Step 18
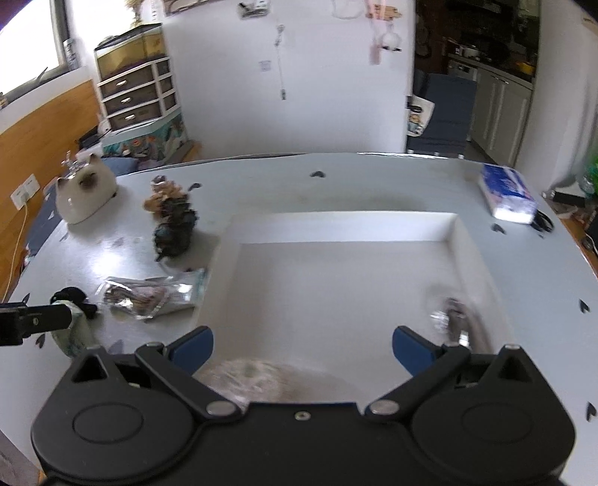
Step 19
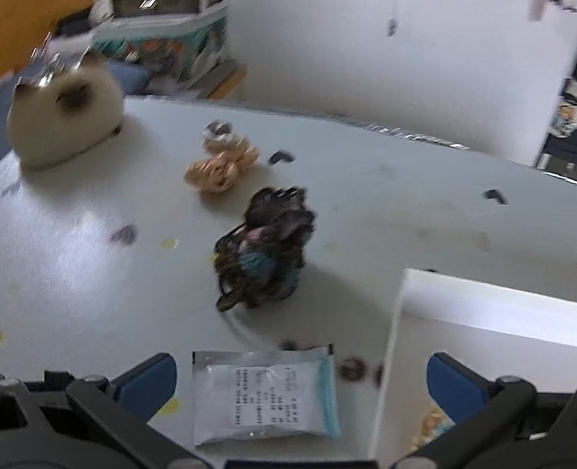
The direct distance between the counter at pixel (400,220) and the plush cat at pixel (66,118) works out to 415 millimeters.
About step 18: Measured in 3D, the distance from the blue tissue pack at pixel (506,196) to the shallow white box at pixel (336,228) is 308 millimeters.
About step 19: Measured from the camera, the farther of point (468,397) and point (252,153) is point (252,153).
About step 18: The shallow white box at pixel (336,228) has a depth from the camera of 377 millimeters.
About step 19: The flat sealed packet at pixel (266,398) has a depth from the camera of 240 millimeters.
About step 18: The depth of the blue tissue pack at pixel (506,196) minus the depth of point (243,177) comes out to -171 millimeters.
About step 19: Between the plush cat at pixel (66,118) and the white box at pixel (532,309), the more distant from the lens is the plush cat.
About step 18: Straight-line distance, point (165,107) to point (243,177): 899 millimeters.
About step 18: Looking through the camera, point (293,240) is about 394 millimeters away.
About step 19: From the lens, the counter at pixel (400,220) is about 379 millimeters away.
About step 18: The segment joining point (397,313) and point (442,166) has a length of 405 millimeters.
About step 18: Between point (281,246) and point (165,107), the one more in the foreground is point (281,246).
